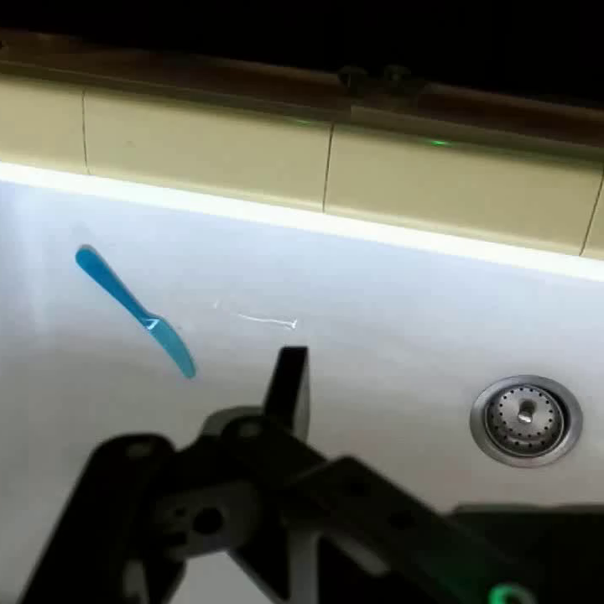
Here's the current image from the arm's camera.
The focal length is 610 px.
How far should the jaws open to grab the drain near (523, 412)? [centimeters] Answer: 11 cm
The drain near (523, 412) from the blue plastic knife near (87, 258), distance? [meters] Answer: 0.47 m
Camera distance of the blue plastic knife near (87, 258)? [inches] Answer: 24 in
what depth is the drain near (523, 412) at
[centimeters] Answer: 63 cm
